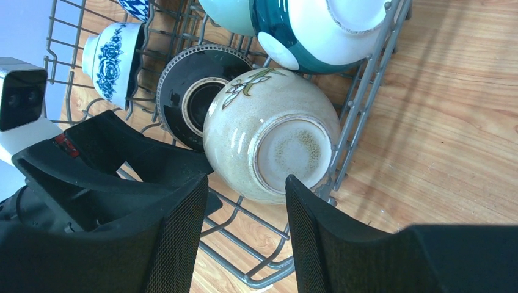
Must the end effector translate rightward to align with the patterned bowl @ (112, 61)? Reply YES or NO. NO
What is the depth gap between the gripper fingertips and the patterned bowl @ (112, 61), along the approach direction only? About 18.2 centimeters
